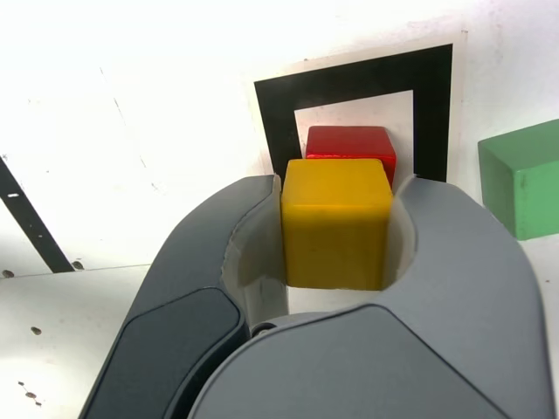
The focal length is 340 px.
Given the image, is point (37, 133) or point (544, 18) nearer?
point (544, 18)

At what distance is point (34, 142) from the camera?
0.679 ft

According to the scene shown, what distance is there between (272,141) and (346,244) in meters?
0.096

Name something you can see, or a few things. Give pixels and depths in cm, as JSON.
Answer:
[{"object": "red cube", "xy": [348, 143], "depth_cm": 16.3}, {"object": "yellow cube", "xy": [336, 227], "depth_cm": 11.4}, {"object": "green cube", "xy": [523, 180], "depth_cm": 15.0}, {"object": "thin black strip", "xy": [30, 222], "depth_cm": 24.0}]

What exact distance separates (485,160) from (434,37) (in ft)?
0.226

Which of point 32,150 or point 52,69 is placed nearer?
point 52,69

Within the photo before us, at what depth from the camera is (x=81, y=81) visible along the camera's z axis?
0.185 m

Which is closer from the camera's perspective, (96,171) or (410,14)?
(410,14)

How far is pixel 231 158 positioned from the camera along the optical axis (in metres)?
0.201

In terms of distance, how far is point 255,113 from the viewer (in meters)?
0.186

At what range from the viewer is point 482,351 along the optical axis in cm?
5.4

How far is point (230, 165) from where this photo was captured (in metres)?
0.203

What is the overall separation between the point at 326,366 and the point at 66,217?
9.34 inches

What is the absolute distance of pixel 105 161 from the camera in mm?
209

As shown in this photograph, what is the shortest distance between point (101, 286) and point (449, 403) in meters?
0.274

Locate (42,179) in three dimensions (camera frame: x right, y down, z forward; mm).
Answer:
(-153, -20, 220)

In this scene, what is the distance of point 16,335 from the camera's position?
31.0cm

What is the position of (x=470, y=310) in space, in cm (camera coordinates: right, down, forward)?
(3.5, 1.8, 6.1)
